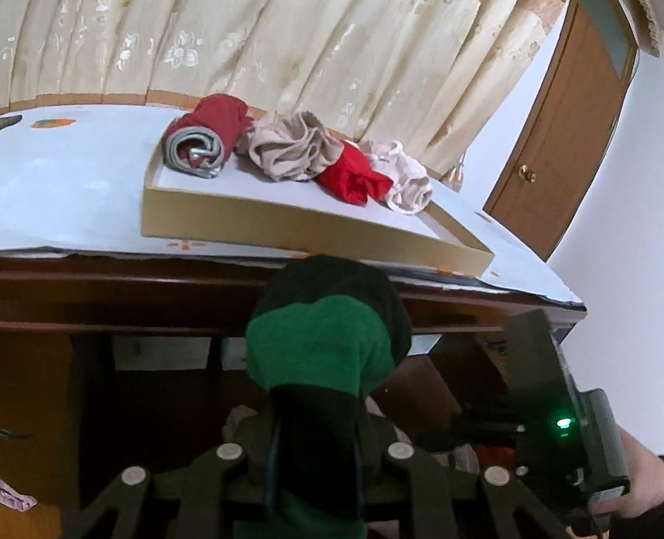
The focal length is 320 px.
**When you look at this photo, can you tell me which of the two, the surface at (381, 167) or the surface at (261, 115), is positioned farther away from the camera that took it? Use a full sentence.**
In this photo, of the surface at (381, 167) and the surface at (261, 115), the more distant one is the surface at (261, 115).

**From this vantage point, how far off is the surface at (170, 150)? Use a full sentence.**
The distance between the lens and the surface at (170, 150) is 0.231 m.

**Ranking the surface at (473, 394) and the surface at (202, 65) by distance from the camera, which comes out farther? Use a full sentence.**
Between the surface at (473, 394) and the surface at (202, 65), the more distant from the lens is the surface at (202, 65).

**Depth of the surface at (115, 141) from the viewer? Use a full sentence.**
From the viewpoint of this photo, the surface at (115, 141) is 0.282 m away.

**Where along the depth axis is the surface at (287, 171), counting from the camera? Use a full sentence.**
In this image, the depth of the surface at (287, 171) is roughly 0.286 m.

